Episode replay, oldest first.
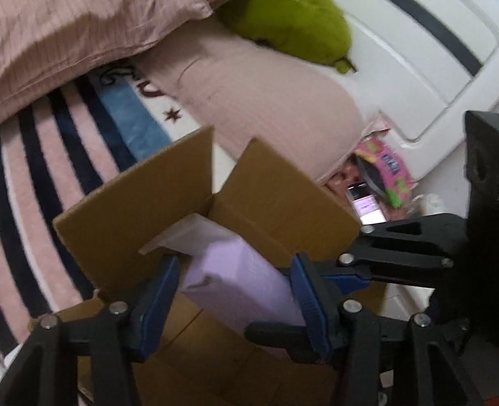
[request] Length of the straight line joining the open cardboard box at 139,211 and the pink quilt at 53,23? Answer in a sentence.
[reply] The direct distance between the open cardboard box at 139,211 and the pink quilt at 53,23 works out to 13.2 inches.
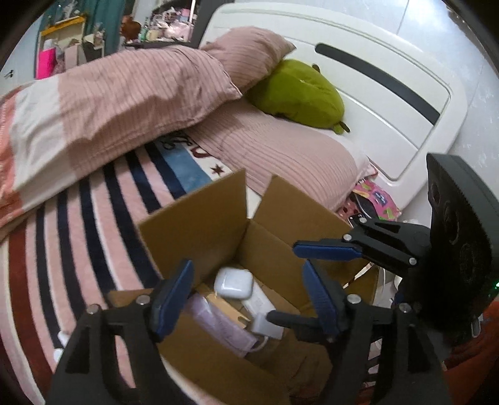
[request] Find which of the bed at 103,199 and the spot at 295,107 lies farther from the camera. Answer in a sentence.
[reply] Of the two, the bed at 103,199 and the spot at 295,107, the farther is the spot at 295,107.
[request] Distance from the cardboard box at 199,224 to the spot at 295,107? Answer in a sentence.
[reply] The spot at 295,107 and the cardboard box at 199,224 sit about 19.5 inches from each other.
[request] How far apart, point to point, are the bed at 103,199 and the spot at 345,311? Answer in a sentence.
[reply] The segment joining the bed at 103,199 and the spot at 345,311 has a length of 16.5 inches.
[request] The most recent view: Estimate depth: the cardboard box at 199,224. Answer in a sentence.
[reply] The range from the camera to the cardboard box at 199,224 is 6.8 inches.
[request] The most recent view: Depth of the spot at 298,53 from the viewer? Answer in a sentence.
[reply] The spot at 298,53 lies at roughly 22.0 inches from the camera.
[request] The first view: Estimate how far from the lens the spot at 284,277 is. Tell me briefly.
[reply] The spot at 284,277 sits 4.9 inches from the camera.
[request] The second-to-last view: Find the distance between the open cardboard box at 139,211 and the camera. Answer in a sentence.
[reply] From the lens, the open cardboard box at 139,211 is about 5.9 inches away.
